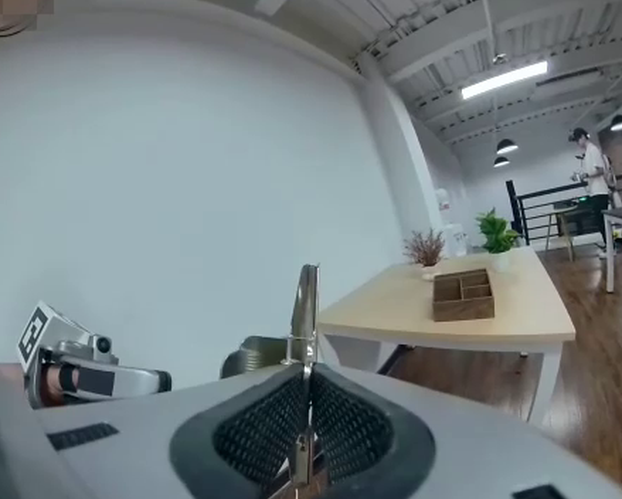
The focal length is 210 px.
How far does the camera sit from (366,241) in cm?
150.1

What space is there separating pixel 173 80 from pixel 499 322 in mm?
1554

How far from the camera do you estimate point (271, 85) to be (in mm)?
1131

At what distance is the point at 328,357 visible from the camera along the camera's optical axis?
1043mm

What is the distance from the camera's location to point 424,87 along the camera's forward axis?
8.530ft

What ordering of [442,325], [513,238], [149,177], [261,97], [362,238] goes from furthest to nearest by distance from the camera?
1. [362,238]
2. [261,97]
3. [513,238]
4. [149,177]
5. [442,325]

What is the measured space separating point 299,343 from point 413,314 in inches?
29.38

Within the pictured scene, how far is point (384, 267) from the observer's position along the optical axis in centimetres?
162.8

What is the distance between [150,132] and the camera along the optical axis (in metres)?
0.677

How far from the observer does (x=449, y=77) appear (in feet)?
7.687

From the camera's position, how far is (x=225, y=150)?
0.891 metres

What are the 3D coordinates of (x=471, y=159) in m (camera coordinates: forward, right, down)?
(4.713, 4.251, -2.444)

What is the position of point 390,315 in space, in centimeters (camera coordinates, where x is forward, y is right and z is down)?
(79.3, 31.3, 25.9)

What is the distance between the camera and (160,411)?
6.3cm

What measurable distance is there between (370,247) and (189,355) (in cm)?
129.2

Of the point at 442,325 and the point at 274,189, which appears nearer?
the point at 442,325

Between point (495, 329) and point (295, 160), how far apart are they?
1.165m

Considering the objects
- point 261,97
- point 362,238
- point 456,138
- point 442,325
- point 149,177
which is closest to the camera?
point 442,325

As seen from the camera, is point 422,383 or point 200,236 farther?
point 422,383

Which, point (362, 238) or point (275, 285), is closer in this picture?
point (275, 285)

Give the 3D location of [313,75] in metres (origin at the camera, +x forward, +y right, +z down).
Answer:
(1.447, 0.019, -1.380)

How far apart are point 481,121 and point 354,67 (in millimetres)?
4031

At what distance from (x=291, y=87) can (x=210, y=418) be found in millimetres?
1650
